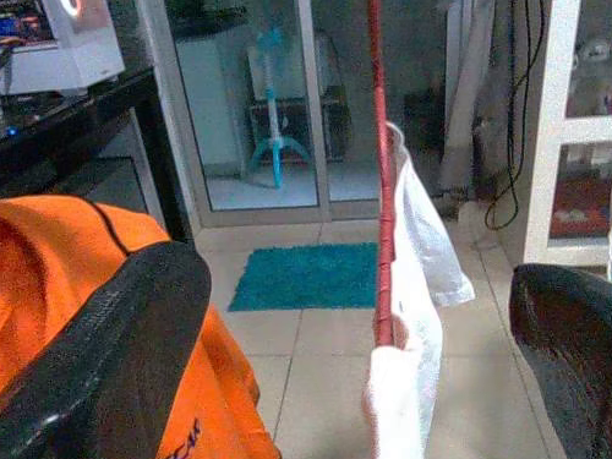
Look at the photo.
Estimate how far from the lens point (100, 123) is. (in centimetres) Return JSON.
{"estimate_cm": 103.5}
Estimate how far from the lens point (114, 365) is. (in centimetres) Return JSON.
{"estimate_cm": 6.4}
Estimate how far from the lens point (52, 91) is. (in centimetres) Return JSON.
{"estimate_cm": 99.0}
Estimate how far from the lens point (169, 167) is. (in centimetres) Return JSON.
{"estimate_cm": 136.1}
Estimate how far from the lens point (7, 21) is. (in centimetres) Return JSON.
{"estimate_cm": 94.7}
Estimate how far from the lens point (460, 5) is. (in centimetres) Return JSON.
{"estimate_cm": 136.5}
